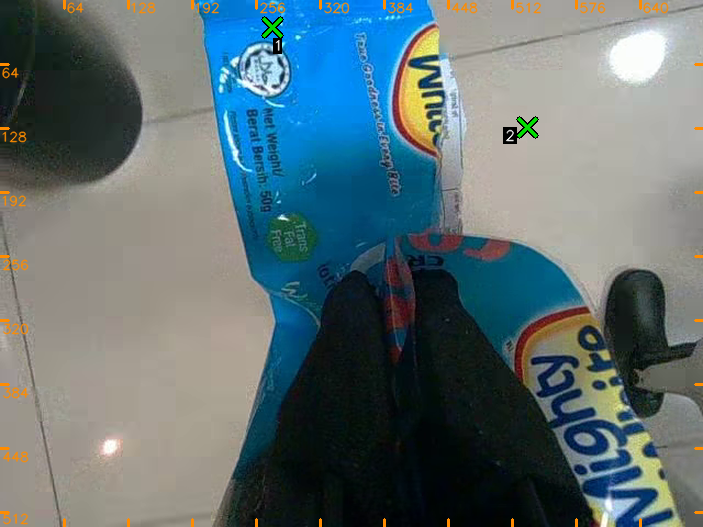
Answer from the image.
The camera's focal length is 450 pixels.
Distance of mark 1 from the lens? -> Roughly 105 millimeters
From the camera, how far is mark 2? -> Roughly 574 millimeters
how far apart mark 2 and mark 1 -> Roughly 542 millimeters
